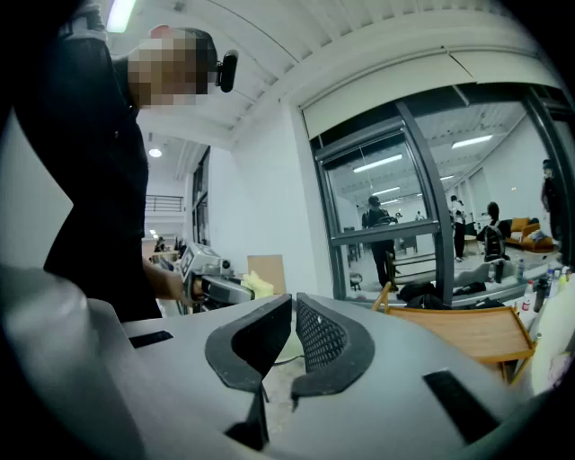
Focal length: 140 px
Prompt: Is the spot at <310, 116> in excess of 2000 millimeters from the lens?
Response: nope

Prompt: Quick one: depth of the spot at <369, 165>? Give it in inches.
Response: Roughly 43.6 inches from the viewpoint.

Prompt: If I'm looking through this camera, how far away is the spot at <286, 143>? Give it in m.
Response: Maybe 1.147 meters.

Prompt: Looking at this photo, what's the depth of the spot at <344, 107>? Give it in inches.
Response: About 37.8 inches from the camera.

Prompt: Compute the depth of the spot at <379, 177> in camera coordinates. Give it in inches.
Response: It's about 42.2 inches away.

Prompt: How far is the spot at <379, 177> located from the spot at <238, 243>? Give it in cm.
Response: Just about 177.9 centimeters.

